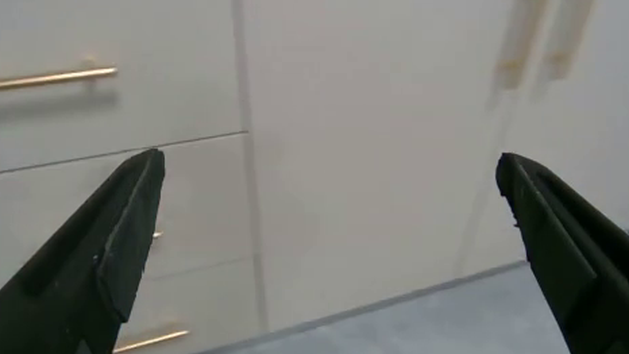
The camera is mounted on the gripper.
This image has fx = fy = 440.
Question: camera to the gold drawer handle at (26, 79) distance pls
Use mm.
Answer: 412

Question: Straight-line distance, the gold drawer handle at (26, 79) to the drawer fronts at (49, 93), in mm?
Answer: 27

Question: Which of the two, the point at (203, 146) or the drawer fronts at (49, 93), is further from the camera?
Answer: point at (203, 146)

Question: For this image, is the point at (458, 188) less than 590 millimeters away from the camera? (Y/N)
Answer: N

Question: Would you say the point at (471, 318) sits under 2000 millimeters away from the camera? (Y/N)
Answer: Y

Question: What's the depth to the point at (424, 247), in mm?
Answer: 878

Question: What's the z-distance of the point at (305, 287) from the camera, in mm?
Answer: 803

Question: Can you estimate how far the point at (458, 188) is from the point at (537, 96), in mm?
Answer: 200

